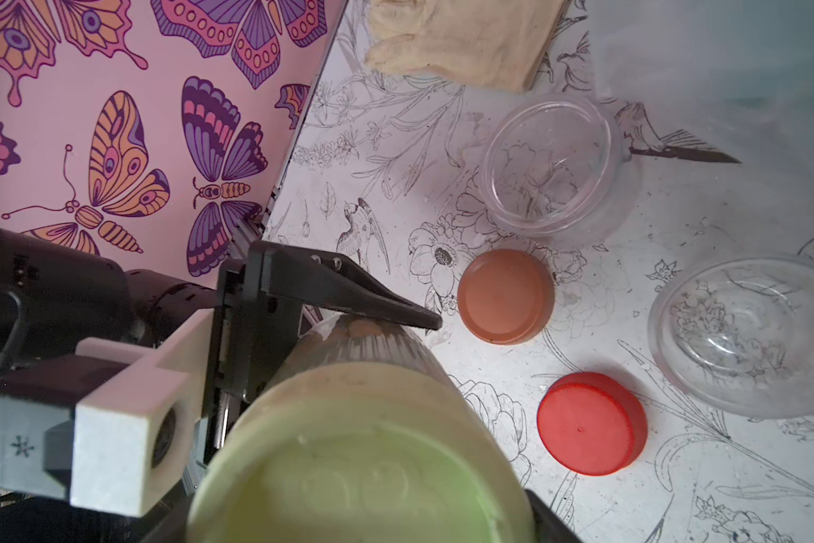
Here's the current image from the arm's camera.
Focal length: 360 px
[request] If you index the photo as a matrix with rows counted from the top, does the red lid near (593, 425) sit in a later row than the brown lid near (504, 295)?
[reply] yes
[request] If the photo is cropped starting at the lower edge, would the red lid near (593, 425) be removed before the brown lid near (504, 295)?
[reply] yes
